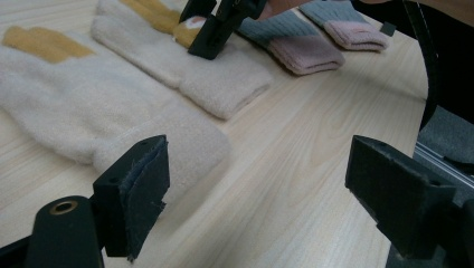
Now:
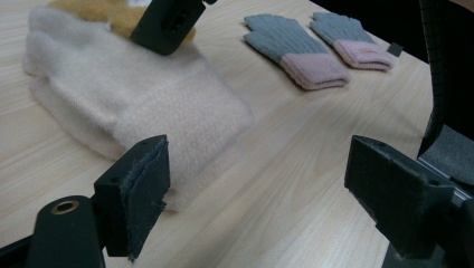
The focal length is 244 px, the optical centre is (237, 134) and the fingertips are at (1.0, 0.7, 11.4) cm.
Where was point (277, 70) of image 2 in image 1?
[265, 56]
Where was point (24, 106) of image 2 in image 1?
out of view
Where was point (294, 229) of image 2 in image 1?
[291, 227]
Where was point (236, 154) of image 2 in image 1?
[224, 149]
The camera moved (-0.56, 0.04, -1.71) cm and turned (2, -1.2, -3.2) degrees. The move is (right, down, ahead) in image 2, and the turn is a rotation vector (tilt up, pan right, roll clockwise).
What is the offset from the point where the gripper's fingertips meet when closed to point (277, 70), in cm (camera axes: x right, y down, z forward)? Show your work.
Same point in image 1: (265, 56)
Lens distortion: small
With the camera's turn undone = (265, 56) rotated by (-2, 1.2, 3.2) degrees = (274, 67)
Parallax in x = 274 - 277 = -3 px, too small to triangulate
Depth ≈ 28.8 cm
Right of the camera = (x - centre x) · depth / focal length = (277 - 237) · 28.8 / 244 = 4.7 cm
Down from the camera = (y - centre y) · depth / focal length = (70 - 134) · 28.8 / 244 = -7.6 cm
Offset = (right, down, depth) - fingertips = (4.7, -7.6, 28.8) - (1.0, 0.7, 11.4) = (3.7, -8.3, 17.4) cm
Is that point where the fingertips would close? no
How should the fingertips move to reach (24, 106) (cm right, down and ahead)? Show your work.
Same point in image 1: out of view, so can't triangulate
Depth ≈ 18.1 cm
Right of the camera ≈ -16.0 cm
Down from the camera ≈ -2.1 cm
Offset = (right, down, depth) - fingertips = (-16.0, -2.1, 18.1) - (1.0, 0.7, 11.4) = (-17.0, -2.8, 6.7) cm
Is that point where the fingertips would close? no
